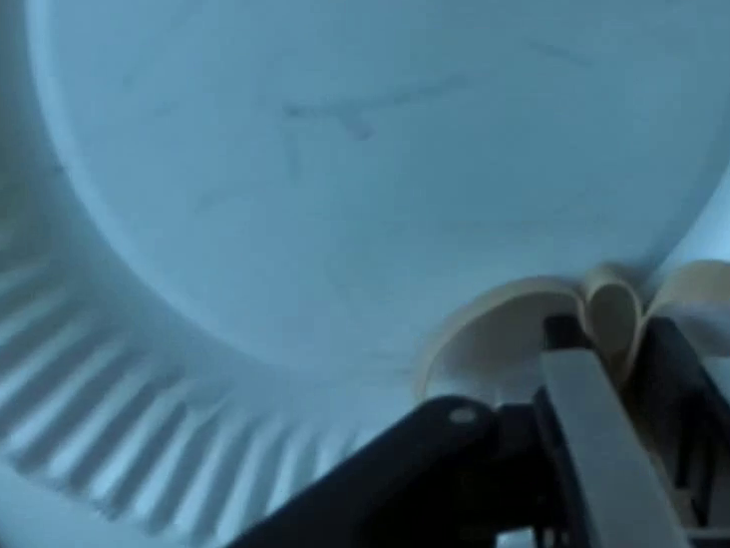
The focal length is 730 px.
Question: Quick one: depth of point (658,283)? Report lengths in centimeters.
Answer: The camera is 16 centimeters from point (658,283).

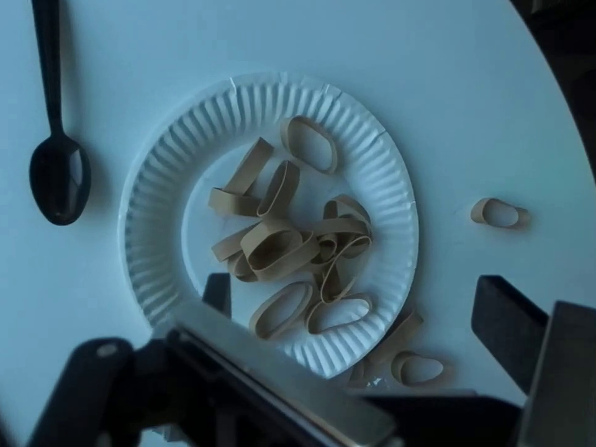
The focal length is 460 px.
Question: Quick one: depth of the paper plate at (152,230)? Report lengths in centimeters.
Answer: The camera is 30 centimeters from the paper plate at (152,230).

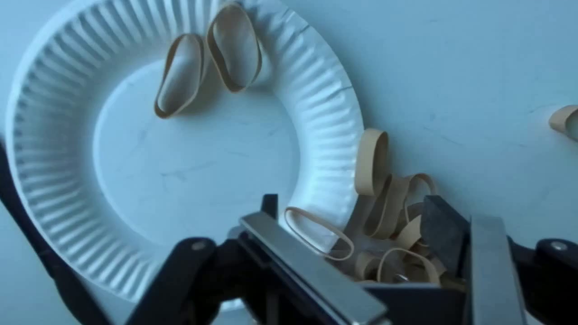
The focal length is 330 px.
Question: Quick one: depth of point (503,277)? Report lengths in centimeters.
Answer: The camera is 9 centimeters from point (503,277).

